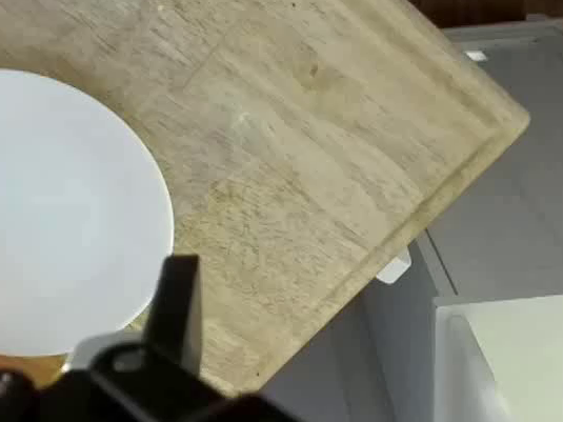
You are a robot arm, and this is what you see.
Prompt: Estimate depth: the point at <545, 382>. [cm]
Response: 58.6

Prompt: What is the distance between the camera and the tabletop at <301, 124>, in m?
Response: 0.409

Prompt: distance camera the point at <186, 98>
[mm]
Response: 400

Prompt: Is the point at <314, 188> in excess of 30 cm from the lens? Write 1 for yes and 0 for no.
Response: 1

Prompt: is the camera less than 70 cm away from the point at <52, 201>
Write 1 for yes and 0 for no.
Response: 1

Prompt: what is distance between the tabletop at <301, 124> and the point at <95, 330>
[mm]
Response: 167

